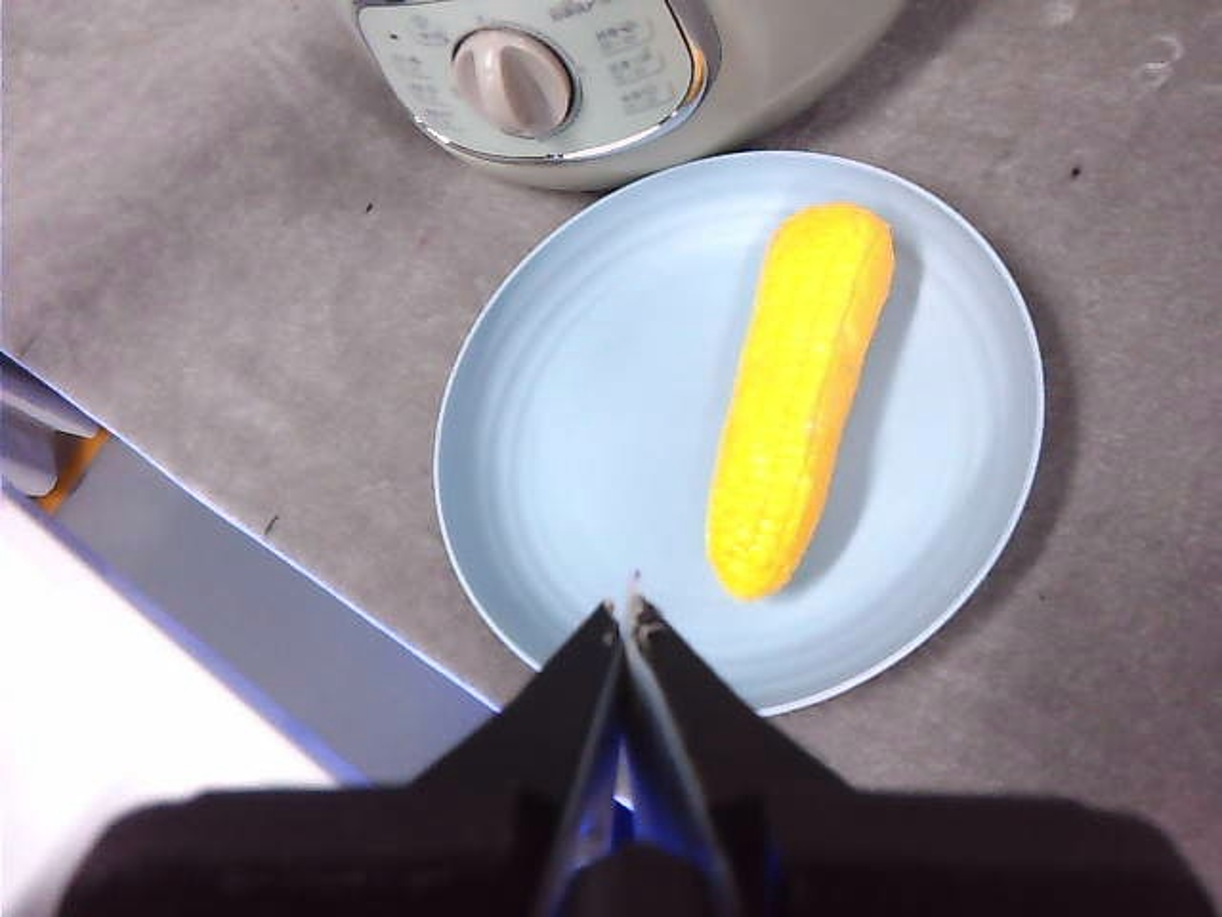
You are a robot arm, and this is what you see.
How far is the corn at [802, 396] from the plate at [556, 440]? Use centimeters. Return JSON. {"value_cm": 10.3}
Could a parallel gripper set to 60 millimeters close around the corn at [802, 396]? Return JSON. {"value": true}
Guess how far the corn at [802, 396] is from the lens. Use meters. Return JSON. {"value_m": 0.254}
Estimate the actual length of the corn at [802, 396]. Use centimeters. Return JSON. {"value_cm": 13.0}
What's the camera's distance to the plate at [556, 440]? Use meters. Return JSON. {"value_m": 0.320}
